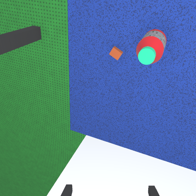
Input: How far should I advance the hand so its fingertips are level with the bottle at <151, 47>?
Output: 26.4 cm
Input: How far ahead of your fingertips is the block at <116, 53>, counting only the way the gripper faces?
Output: 38.3 cm
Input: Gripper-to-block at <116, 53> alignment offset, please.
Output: right by 1.5 cm, up by 3.4 cm
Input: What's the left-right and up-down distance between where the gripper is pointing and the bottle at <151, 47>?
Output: right by 7.5 cm, up by 5.8 cm
